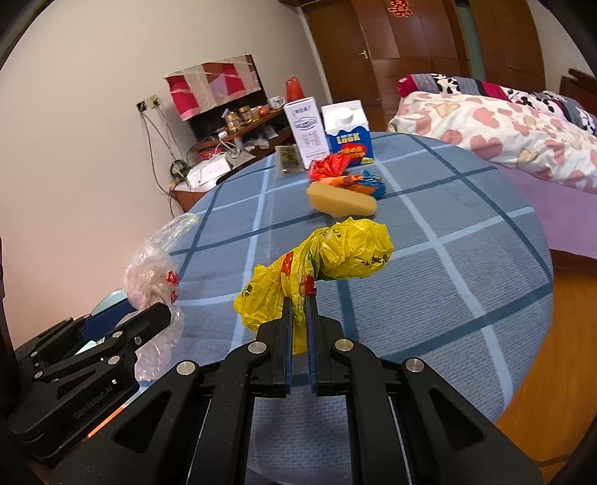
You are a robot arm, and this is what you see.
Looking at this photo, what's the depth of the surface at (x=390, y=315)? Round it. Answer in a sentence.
I'd estimate 17 cm.
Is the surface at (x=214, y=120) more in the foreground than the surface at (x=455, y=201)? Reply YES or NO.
NO
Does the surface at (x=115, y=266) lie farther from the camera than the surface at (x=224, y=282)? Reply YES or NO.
YES
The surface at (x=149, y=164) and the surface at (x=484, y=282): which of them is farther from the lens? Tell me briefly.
Farther: the surface at (x=149, y=164)
